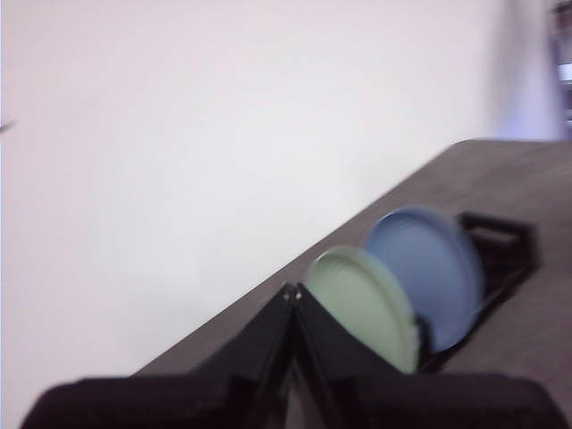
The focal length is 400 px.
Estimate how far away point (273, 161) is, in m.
0.842
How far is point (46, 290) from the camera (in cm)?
65.4
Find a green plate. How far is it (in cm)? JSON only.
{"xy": [354, 286], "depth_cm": 50.7}
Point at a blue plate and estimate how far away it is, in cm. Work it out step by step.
Pixel: (427, 252)
Opposite edges: (395, 210), (471, 327)
Apparent size = sqrt((471 - 395)^2 + (327 - 210)^2) = 140 px
Physical size ≈ 17.1 cm
Depth = focal length * physical size / apparent size = 400 * 17.1 / 140 = 48.9 cm
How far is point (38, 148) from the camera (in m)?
0.623
